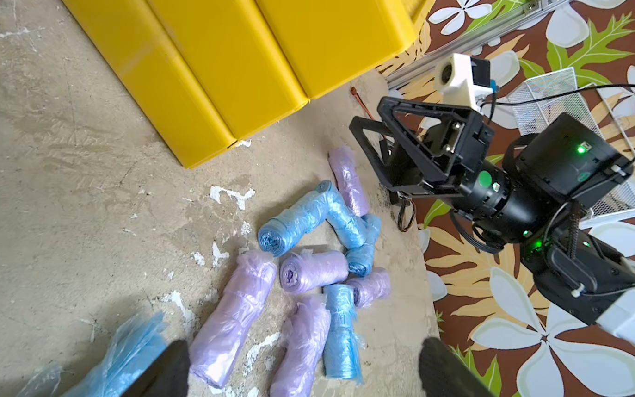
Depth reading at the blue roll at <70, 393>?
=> 6.8 inches
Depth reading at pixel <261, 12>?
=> 7.3 inches
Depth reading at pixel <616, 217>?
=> 23.7 inches
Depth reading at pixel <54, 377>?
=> 7.4 inches
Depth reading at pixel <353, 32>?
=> 6.7 inches
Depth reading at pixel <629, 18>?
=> 24.8 inches
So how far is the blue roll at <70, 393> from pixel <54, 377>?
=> 1.1 inches
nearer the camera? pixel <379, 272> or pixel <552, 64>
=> pixel <379, 272>
